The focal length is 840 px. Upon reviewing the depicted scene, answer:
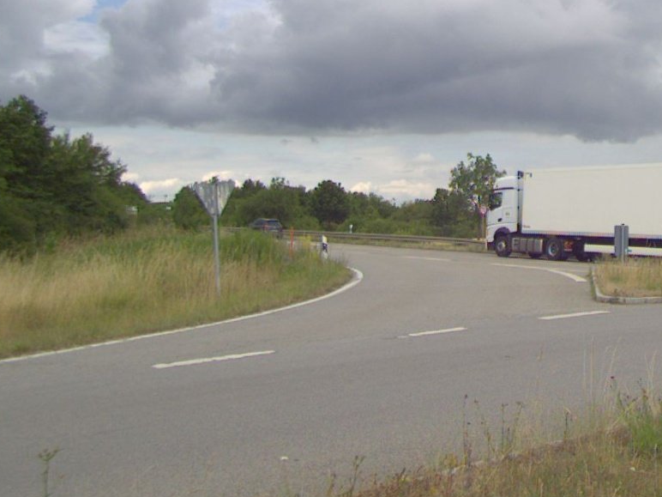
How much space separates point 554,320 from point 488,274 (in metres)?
8.74

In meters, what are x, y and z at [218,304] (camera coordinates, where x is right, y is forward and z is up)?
(-1.81, 14.87, -0.89)

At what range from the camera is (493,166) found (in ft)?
191

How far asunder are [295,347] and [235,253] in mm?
13372

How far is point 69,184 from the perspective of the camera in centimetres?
3833

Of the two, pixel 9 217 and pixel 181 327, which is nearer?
pixel 181 327

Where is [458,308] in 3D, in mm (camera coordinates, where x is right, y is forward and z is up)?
(2054, 13395, -920)

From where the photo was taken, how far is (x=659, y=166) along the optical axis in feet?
101

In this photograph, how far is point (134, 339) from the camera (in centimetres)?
1122

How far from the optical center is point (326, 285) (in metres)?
18.7

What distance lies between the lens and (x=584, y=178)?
34.5 meters

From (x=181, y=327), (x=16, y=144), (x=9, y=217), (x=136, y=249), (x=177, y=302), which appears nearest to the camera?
(x=181, y=327)

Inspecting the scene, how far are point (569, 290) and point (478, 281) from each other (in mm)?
2951

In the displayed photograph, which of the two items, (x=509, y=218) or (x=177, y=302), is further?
(x=509, y=218)

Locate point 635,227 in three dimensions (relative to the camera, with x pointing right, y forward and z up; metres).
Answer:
(12.06, 32.00, 0.75)

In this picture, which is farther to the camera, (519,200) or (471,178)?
(471,178)

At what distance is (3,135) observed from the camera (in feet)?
119

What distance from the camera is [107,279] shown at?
18499mm

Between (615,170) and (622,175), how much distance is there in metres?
0.43

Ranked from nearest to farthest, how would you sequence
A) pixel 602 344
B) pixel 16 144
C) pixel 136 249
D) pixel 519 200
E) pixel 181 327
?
pixel 602 344 → pixel 181 327 → pixel 136 249 → pixel 16 144 → pixel 519 200

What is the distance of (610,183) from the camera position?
109ft

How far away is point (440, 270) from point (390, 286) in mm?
4326

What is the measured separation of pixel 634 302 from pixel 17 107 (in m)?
29.4
